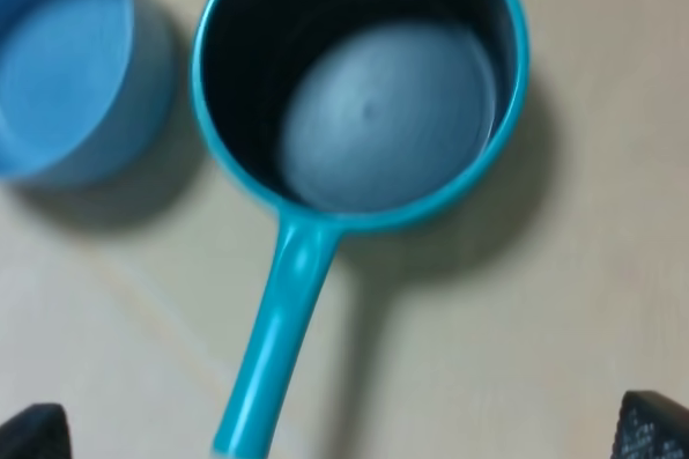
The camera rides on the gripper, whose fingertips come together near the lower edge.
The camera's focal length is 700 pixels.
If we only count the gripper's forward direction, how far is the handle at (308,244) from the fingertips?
The forward offset of the handle at (308,244) from the gripper's fingertips along the gripper's axis is 0.100 meters.
